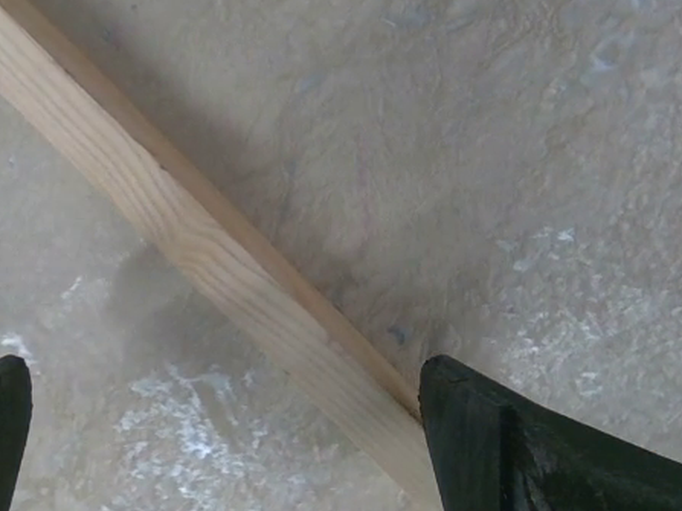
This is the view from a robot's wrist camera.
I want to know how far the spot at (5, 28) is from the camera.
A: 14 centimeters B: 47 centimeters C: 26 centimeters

A

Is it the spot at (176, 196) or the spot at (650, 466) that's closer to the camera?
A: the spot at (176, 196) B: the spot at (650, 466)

B

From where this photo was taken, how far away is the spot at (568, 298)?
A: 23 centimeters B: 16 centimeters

B

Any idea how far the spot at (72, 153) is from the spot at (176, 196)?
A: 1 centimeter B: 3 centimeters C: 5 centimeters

B

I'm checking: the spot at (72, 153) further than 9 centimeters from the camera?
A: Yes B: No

A

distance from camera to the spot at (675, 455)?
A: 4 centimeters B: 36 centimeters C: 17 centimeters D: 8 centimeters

C

